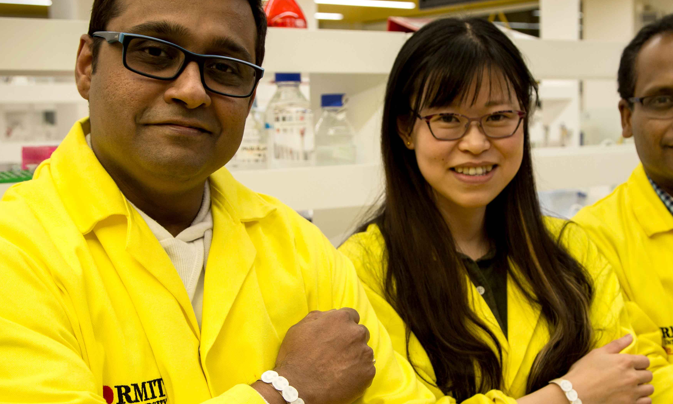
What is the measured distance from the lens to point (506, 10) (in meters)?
10.9

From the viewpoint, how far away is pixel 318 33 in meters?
2.07

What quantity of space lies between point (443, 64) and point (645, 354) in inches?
31.4

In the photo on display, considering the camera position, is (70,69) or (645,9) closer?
(70,69)

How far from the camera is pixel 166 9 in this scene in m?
1.10

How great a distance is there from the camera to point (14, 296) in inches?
38.2

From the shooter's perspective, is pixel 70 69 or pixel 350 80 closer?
pixel 70 69

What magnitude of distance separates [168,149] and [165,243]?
0.17 meters

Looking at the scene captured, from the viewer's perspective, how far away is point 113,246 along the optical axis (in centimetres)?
109

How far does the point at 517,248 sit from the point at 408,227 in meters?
0.25

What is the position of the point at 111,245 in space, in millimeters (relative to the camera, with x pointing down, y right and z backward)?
(64, -328, -1095)

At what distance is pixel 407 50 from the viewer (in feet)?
5.12

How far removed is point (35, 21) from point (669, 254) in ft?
5.30

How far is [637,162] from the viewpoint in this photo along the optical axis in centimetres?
255

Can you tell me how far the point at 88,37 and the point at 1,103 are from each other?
206 inches

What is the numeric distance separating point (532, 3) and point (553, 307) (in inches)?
329

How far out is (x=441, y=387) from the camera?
1.41m

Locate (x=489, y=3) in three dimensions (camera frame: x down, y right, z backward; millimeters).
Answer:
(-2859, 2200, -10261)

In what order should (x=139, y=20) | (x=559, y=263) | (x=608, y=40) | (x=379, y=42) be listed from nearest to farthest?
(x=139, y=20), (x=559, y=263), (x=379, y=42), (x=608, y=40)

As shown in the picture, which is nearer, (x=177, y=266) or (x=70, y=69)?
(x=177, y=266)

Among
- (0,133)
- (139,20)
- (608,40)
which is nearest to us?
(139,20)

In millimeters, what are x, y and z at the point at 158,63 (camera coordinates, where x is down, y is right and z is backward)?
(-205, -263, -1105)

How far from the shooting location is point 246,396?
0.98 m
